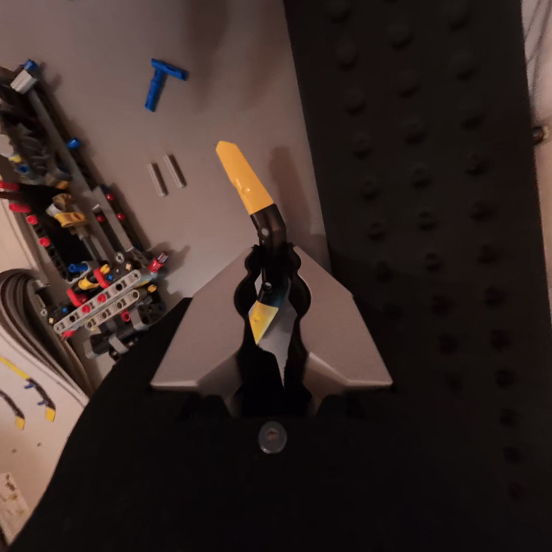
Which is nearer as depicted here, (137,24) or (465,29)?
(465,29)

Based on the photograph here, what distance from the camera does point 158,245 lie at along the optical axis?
17.3 centimetres

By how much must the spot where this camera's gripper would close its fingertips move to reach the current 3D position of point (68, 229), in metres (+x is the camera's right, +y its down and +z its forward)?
(-0.147, -0.018, 0.012)

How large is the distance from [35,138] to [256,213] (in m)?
0.183

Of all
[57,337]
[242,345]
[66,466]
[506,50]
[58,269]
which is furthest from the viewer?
[57,337]

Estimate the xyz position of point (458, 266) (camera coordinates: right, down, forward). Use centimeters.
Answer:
(9.2, -0.5, 11.6)

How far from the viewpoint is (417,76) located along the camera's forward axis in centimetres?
10.9

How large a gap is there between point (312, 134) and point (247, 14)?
0.086 m

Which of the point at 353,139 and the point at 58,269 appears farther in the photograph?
the point at 58,269

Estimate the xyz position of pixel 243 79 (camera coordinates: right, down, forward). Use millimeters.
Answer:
(-21, -123, 145)

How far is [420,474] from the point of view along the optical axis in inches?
1.75

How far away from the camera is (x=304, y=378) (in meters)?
0.073

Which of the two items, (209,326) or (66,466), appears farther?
(209,326)

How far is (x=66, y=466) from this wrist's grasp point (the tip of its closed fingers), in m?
0.125

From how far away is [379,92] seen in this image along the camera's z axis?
4.46 inches

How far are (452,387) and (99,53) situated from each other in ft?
1.013

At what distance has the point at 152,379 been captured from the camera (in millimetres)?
65

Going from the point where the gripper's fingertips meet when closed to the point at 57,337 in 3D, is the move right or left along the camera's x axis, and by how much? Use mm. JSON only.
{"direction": "left", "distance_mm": 181}

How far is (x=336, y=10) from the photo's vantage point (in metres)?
0.112

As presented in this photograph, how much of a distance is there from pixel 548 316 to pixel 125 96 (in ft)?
0.930

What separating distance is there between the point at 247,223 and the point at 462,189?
0.118 m

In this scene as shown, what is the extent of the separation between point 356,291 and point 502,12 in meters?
0.136

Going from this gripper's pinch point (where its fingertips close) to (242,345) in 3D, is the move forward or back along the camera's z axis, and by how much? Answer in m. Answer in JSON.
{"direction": "back", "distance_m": 0.078}

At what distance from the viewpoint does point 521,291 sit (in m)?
0.112

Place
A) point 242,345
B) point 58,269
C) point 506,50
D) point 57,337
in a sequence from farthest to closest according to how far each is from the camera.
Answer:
point 57,337
point 58,269
point 506,50
point 242,345

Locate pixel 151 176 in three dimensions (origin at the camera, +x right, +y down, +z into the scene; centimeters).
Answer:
(-8.9, -7.1, 16.5)

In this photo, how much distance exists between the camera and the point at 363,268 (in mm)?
126
